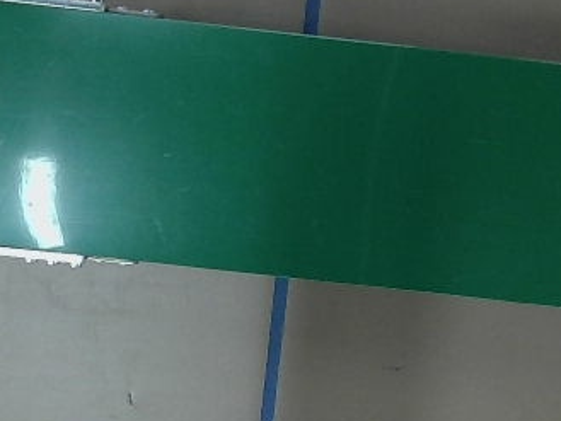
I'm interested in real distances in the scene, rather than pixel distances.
[INFO] measured distance the point at x=382, y=92 to the point at x=167, y=31: 5.4 inches
[INFO] real distance the point at x=413, y=357 to the point at x=152, y=50: 11.4 inches
[INFO] distance the point at x=328, y=104 to the point at x=21, y=406: 12.5 inches
[INFO] farther of the point at x=21, y=406 and the point at x=152, y=50: the point at x=21, y=406
